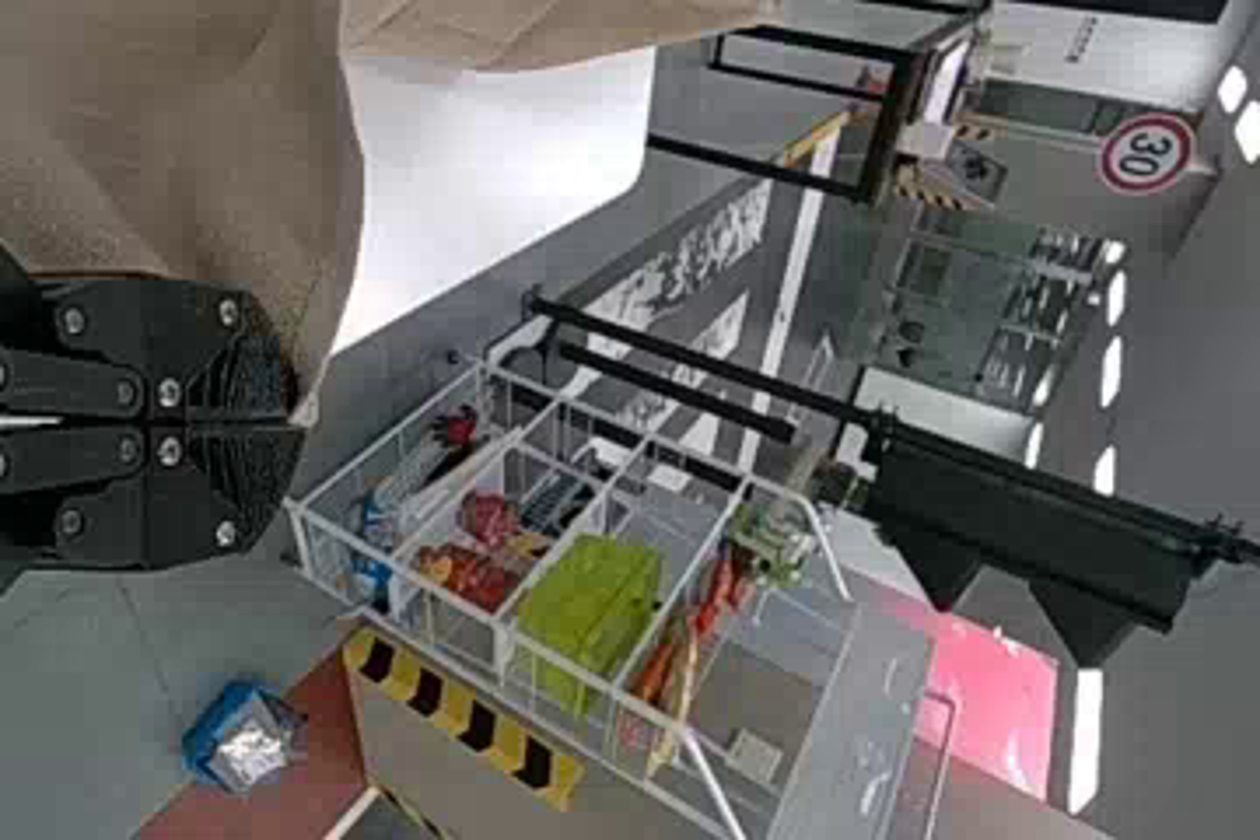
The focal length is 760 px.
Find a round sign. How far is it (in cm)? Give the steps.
Pixel: (1149, 145)
Opposite edges: (1148, 117), (1148, 190)
Span in pixels = 190 - 117 = 73 px
True span ≈ 44.2 cm
Distance from the camera = focal length * true span / span in pixels = 760 * 44.2 / 73 = 460.2 cm
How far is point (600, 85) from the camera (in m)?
0.825
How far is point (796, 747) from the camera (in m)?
2.086
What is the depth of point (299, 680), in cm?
214.8
